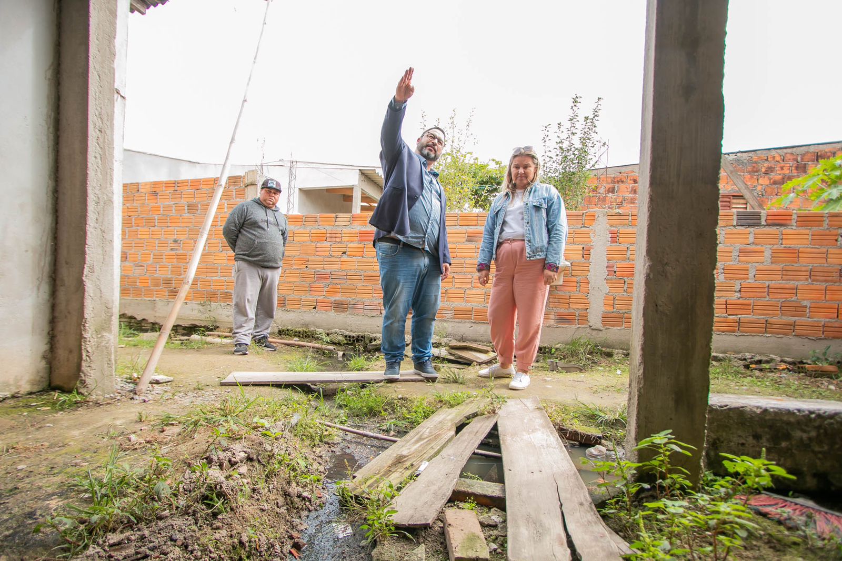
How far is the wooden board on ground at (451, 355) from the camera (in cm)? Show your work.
Edge pixels: (432, 350), (475, 362)
Physical span ≈ 43.7 cm
Apparent span = √((475 − 432)² + (362 − 350)²) = 45 px
Focal length ≈ 430 px
Depth = focal length × physical span ÷ apparent span = 430 × 43.7 ÷ 45 = 417.6 cm
